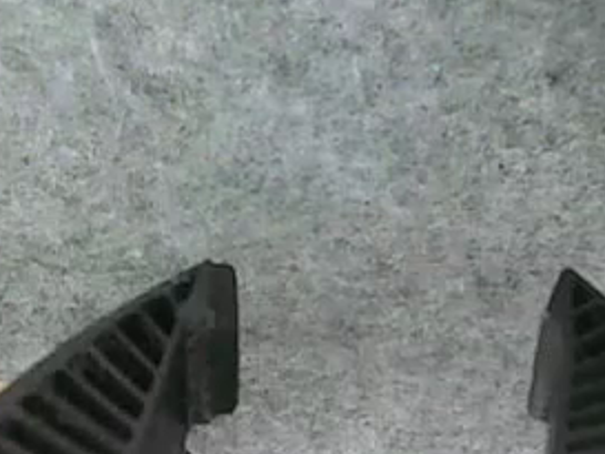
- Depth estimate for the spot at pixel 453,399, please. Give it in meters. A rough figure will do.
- The spot at pixel 453,399 sits about 0.22 meters away.
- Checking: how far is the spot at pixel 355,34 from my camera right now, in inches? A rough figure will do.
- About 7 inches.
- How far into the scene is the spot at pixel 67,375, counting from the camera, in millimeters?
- Around 106 millimeters.
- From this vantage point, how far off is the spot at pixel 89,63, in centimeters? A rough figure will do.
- Looks like 18 centimeters.
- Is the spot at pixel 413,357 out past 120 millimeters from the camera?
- yes
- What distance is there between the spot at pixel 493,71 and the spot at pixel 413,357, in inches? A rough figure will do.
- Somewhere around 3 inches.
